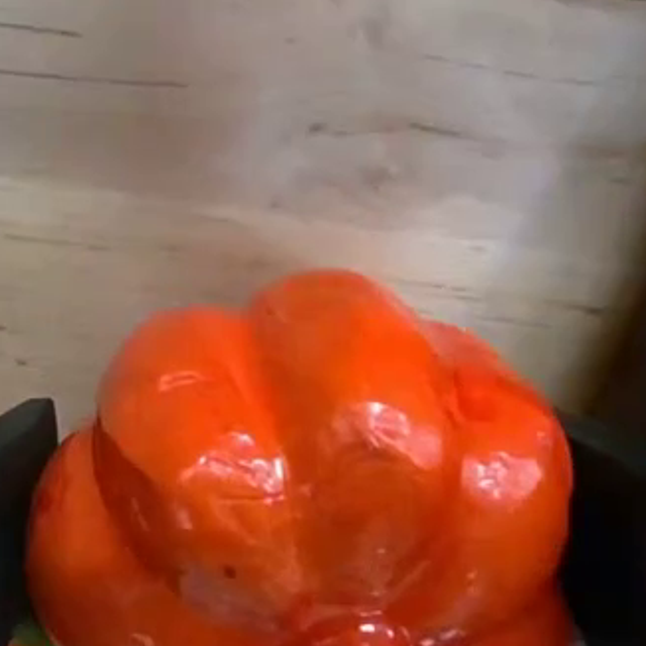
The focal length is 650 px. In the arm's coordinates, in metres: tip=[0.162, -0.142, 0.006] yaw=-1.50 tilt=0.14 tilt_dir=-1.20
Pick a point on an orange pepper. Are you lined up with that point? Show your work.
Orange pepper: pixel (310, 484)
Spot straight below the gripper: (295, 425)
Error right in the picture ≈ -0.008 m, after correcting for the viewing angle (in raw pixels, the point is right of the landing spot)
Error up in the picture ≈ 0.013 m, after correcting for the viewing angle (in raw pixels, the point is below the landing spot)
Picture right, in the arm's axes = (cos(yaw), sin(yaw)) = (cos(-1.50), sin(-1.50)) = (0.071, -0.997)
Picture up, in the arm's axes = (-sin(yaw), cos(yaw)) = (0.997, 0.071)
Move = error right · picture right + error up · picture up = -0.008 · (0.071, -0.997) + 0.013 · (0.997, 0.071) = (0.012, 0.009) m
Goal = tip + move = (0.162, -0.142) + (0.012, 0.009) = (0.174, -0.133) m
Length of the move = √(0.012² + 0.009²) = 0.015 m
Lined up (within 0.02 m)? 0.015 < 0.02, so yes
